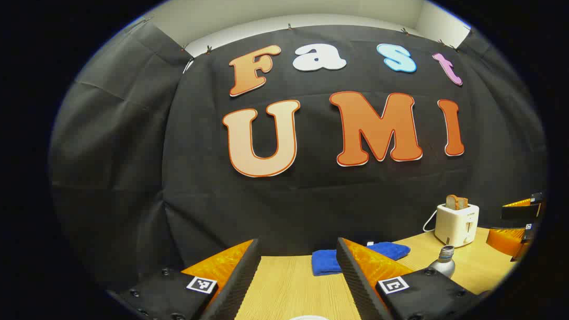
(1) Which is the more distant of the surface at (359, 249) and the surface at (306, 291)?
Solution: the surface at (306, 291)
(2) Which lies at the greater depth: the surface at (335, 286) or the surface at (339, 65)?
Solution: the surface at (339, 65)
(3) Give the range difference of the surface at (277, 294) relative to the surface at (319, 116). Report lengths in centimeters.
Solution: -27.3 centimeters
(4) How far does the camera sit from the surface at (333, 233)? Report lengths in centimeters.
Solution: 55.9 centimeters
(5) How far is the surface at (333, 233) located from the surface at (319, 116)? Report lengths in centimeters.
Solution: 50.4 centimeters
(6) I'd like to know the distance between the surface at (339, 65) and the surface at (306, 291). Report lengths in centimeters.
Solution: 95.6 centimeters
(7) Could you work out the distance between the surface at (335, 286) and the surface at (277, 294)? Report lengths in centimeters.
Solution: 16.4 centimeters
